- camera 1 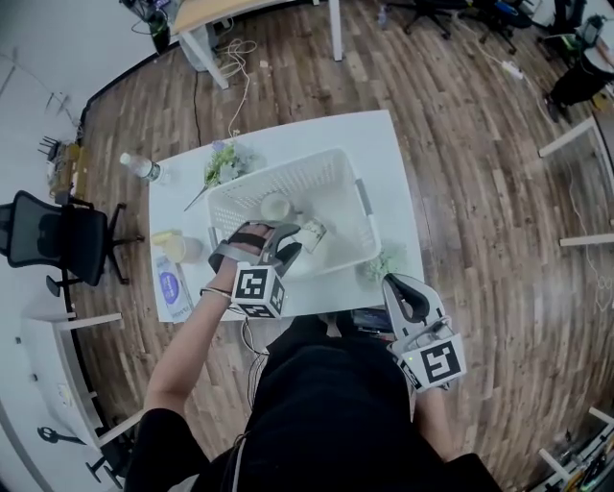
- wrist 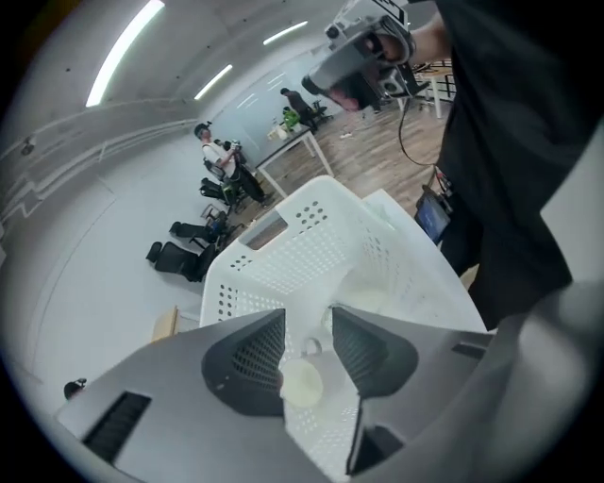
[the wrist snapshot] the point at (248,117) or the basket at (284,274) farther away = point at (248,117)
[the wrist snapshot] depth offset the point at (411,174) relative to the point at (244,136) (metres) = -2.5
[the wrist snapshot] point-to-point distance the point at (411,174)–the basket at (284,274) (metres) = 1.8
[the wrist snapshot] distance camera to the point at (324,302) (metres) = 0.3
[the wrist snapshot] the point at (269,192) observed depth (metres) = 2.9
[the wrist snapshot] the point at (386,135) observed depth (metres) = 1.9
